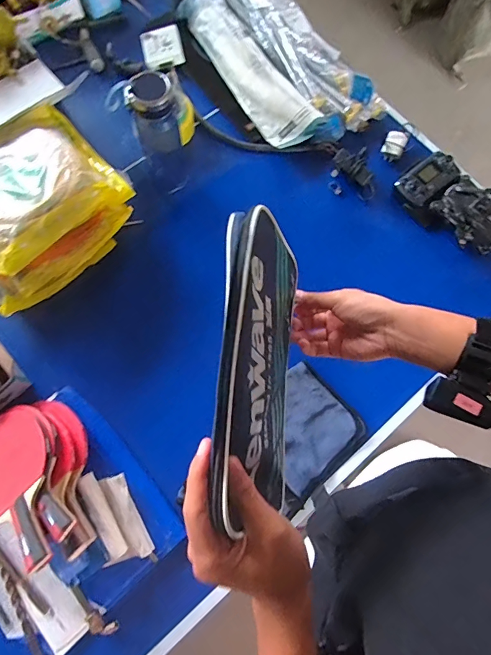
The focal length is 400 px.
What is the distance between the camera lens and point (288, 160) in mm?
852

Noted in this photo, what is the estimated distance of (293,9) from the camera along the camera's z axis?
3.037 ft

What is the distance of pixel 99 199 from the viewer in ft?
2.264

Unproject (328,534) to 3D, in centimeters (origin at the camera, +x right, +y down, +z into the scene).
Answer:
(9.9, 24.7, 48.7)

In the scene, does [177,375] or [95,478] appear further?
[177,375]

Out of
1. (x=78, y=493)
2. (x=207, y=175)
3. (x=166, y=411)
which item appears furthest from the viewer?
(x=207, y=175)

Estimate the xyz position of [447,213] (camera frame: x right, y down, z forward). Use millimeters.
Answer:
(394, -223, 787)

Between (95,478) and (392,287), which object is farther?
(392,287)

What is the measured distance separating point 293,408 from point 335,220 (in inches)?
16.28

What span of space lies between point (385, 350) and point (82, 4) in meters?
1.030

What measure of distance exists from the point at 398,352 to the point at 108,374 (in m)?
0.529

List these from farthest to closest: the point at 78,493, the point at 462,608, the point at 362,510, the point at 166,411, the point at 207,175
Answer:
the point at 207,175, the point at 166,411, the point at 78,493, the point at 362,510, the point at 462,608

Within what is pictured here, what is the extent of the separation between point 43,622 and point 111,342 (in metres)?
0.446

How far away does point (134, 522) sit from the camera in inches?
24.89

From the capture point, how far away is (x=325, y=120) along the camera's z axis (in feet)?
2.772

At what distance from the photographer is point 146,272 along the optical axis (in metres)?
0.791

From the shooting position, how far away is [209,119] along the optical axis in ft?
2.884

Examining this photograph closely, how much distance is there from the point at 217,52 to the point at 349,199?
0.449m

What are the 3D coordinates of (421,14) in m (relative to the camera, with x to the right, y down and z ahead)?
(0.787, -1.397, 1.786)

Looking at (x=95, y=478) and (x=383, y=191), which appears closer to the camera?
(x=95, y=478)

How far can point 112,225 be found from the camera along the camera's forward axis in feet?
2.502

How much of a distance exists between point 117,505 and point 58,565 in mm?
107

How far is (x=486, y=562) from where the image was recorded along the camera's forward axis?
284mm
